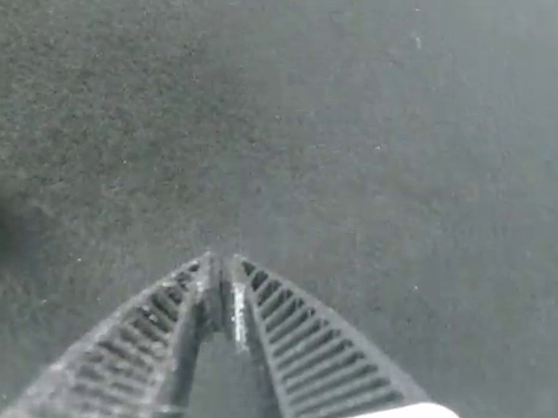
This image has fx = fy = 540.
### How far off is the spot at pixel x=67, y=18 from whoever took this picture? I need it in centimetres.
21.9 cm or so.

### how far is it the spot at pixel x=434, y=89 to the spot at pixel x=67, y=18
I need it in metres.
Close to 0.185 m.

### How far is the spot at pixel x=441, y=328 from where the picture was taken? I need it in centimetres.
Close to 22.4 cm.

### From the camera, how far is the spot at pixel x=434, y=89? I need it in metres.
Roughly 0.288 m.

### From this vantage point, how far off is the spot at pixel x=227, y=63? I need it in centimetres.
Depth: 24.1 cm.

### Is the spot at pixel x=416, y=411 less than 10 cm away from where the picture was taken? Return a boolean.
True

